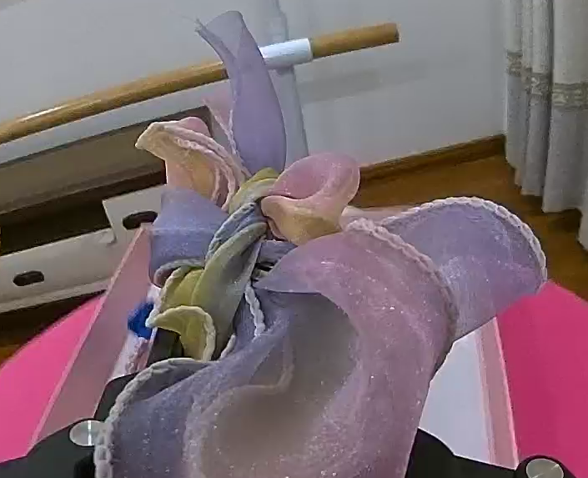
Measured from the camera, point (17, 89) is 141 centimeters away.
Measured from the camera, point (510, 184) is 177 centimeters away.
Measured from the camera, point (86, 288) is 148 centimeters away.
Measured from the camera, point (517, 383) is 32 centimeters away.
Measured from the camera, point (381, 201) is 181 centimeters away.
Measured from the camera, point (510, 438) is 26 centimeters away.
